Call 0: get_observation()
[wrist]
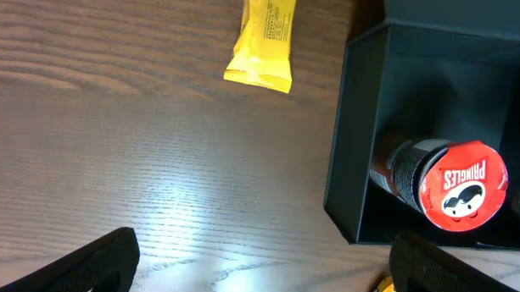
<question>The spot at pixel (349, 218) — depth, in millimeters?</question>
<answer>249 millimeters</answer>
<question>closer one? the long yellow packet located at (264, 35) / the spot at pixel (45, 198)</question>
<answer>The long yellow packet located at (264, 35)</answer>
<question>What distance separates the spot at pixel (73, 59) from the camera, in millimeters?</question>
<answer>270 millimeters</answer>
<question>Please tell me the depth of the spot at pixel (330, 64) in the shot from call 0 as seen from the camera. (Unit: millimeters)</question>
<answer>286 millimeters</answer>
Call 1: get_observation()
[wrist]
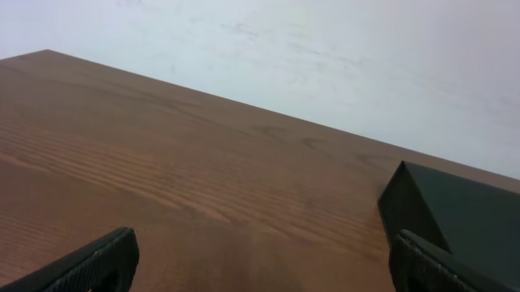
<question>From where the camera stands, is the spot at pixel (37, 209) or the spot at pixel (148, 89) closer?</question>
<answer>The spot at pixel (37, 209)</answer>
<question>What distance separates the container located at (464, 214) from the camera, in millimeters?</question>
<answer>302 millimeters</answer>
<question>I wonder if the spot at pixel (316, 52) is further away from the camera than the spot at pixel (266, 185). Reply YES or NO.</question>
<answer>YES</answer>
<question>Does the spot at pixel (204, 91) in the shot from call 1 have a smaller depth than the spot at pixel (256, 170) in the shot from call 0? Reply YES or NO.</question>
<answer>NO</answer>
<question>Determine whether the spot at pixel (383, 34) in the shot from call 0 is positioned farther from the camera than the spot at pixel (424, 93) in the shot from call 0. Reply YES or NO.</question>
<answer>NO</answer>
